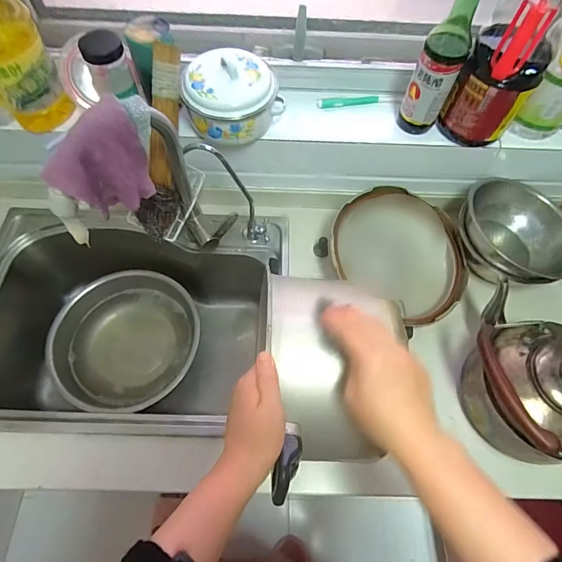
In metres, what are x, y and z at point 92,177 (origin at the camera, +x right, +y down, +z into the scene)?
(-0.228, -0.125, 0.457)

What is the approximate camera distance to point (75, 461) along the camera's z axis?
1.914ft

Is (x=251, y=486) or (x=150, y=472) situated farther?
(x=150, y=472)

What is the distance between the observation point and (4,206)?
789 mm

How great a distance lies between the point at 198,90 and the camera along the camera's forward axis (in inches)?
23.38

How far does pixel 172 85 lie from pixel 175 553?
60.8cm

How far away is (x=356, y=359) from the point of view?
0.37 metres

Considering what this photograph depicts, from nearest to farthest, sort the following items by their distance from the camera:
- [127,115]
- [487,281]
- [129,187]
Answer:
1. [127,115]
2. [129,187]
3. [487,281]

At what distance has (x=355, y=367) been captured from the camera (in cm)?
36.8

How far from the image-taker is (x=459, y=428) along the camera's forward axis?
2.077 feet

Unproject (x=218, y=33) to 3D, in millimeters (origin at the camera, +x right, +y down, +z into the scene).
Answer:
(-113, -449, 688)

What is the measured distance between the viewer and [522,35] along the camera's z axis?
0.52 m

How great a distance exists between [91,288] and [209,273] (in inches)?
11.16

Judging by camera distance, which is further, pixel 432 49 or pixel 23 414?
pixel 23 414

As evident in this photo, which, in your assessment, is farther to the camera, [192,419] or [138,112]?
[192,419]

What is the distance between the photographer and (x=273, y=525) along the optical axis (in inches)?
49.82

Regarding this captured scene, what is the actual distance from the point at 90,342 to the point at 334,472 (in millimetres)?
590

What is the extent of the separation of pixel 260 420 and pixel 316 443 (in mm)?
108

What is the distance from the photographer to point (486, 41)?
574 mm

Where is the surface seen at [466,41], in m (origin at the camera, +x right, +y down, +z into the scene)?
(0.272, -0.352, 0.556)

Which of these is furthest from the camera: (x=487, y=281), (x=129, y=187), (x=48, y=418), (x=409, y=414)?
(x=487, y=281)

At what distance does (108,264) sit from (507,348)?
33.74 inches

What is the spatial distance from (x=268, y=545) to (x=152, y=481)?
2.760ft
